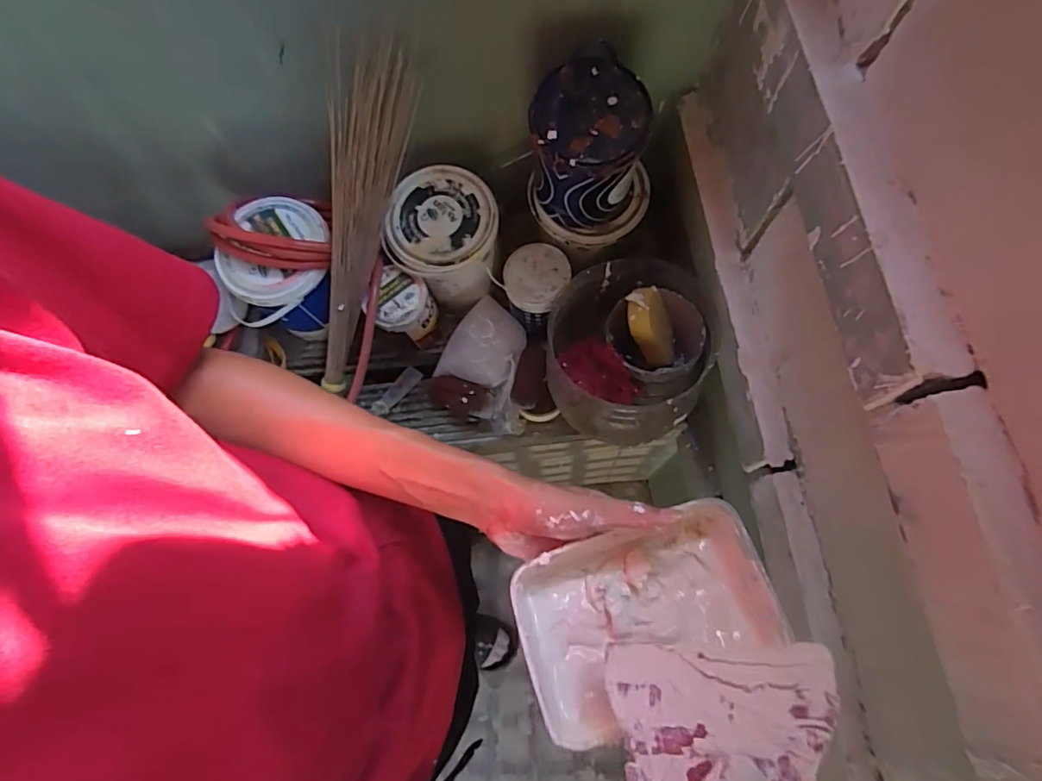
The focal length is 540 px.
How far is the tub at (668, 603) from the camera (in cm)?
37.3
